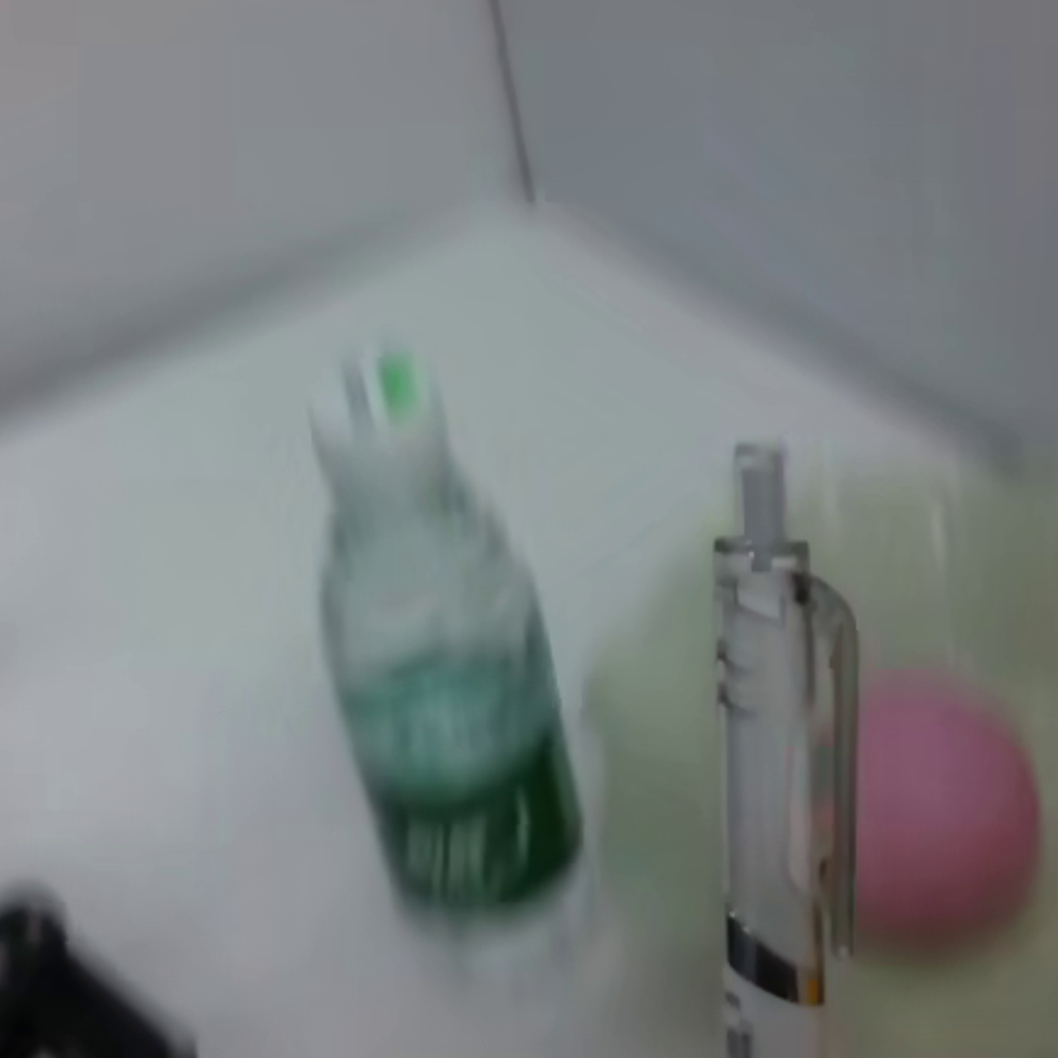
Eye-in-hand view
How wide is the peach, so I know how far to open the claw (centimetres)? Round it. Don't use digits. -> Five centimetres.
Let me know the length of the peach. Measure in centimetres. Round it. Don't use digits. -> Seven centimetres.
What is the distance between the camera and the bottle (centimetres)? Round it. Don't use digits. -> Thirty-seven centimetres.
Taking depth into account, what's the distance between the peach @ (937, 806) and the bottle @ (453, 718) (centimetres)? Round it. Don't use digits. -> Thirteen centimetres.
